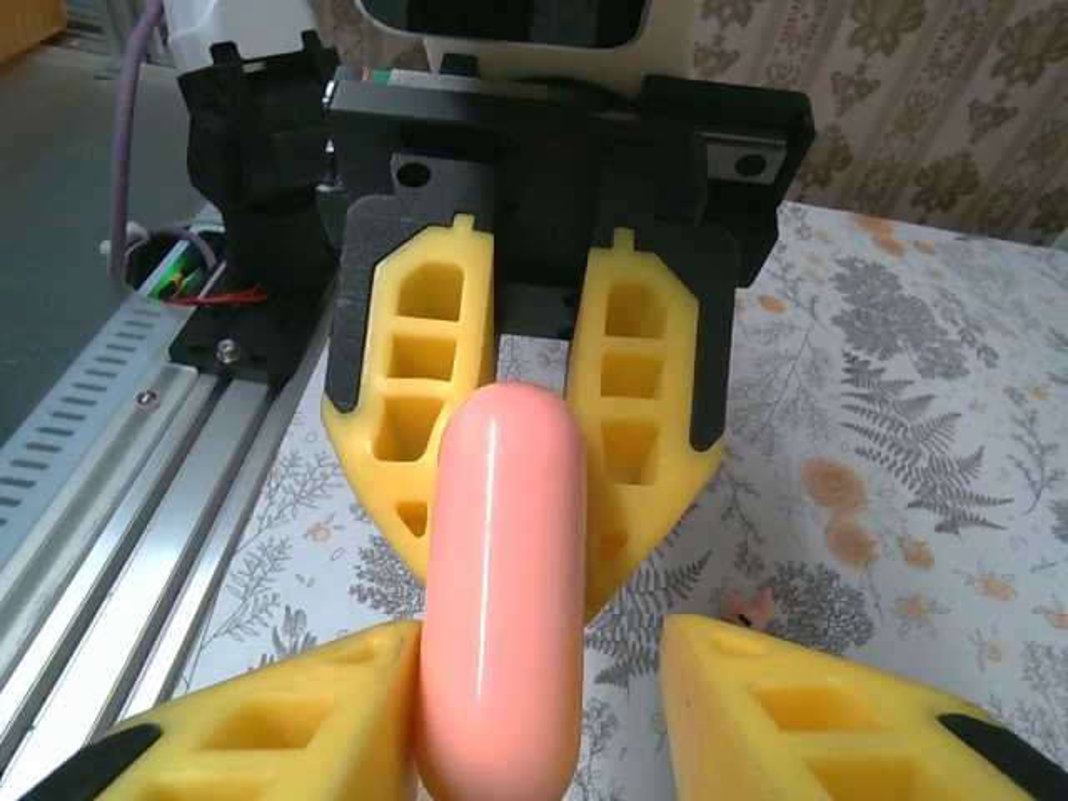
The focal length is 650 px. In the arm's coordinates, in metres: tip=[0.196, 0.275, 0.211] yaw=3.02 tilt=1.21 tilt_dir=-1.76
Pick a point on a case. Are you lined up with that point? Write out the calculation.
Case: at (501, 584)
Where the gripper would land if lowered straight down: (547, 648)
Error right in the image ≈ -0.009 m
Error up in the image ≈ 0.000 m
Image right, in the arm's axes = (cos(yaw), sin(yaw)) = (cos(3.02), sin(3.02)) = (-0.993, 0.121)
Image up, in the arm's axes = (-sin(yaw), cos(yaw)) = (-0.121, -0.993)
Move = error right × image right + error up × image up = -0.009 × (-0.993, 0.121) + 0.000 × (-0.121, -0.993) = (0.009, -0.001) m
Goal = tip + move = (0.196, 0.275) + (0.009, -0.001) = (0.205, 0.274) m
Distance to move = √(0.009² + (-0.001)²) = 0.009 m
Lined up (within 0.02 m)? 0.009 < 0.02, so yes
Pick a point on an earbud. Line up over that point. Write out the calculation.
Earbud: at (746, 603)
Where the gripper would land if lowered straight down: (547, 648)
Error right in the image ≈ 0.139 m
Error up in the image ≈ 0.114 m
Image right, in the arm's axes = (cos(yaw), sin(yaw)) = (cos(3.02), sin(3.02)) = (-0.993, 0.121)
Image up, in the arm's axes = (-sin(yaw), cos(yaw)) = (-0.121, -0.993)
Move = error right × image right + error up × image up = 0.139 × (-0.993, 0.121) + 0.114 × (-0.121, -0.993) = (-0.152, -0.096) m
Goal = tip + move = (0.196, 0.275) + (-0.152, -0.096) = (0.044, 0.179) m
Distance to move = √((-0.152)² + (-0.096)²) = 0.180 m
Lined up to begin with (within 0.02 m)? 0.180 ≥ 0.02, so no
